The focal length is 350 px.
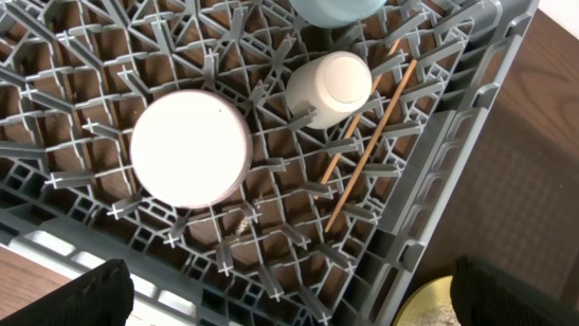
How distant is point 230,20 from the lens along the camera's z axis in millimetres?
388

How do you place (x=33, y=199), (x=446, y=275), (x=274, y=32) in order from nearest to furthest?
(x=33, y=199) < (x=274, y=32) < (x=446, y=275)

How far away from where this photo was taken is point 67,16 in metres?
0.36

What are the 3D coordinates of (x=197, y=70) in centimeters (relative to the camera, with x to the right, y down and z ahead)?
(-10.2, -10.3, 37.8)

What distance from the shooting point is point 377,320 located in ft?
1.11

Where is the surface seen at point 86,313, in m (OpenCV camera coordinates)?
(-0.045, 0.033, 0.076)

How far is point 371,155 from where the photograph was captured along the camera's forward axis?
1.393ft

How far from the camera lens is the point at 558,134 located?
50.7 cm

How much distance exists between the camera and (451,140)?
382mm

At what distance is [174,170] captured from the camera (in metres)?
0.30

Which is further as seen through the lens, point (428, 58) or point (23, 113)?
point (428, 58)

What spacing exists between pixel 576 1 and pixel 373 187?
1.227 ft

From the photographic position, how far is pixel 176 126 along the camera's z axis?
29.8 cm

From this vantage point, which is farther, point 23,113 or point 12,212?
point 23,113

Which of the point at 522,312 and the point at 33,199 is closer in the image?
the point at 522,312

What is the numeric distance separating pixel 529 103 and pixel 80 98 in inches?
23.16

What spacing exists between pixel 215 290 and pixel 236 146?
0.17m

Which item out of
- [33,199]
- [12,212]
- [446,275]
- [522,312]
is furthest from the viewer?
[446,275]

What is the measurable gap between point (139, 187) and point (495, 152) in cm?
46.4

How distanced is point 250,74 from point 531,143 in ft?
1.35

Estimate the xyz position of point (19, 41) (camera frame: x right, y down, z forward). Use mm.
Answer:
(-279, -125, 345)

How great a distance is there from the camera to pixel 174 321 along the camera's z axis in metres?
0.29

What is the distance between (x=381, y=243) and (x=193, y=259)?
0.21 meters
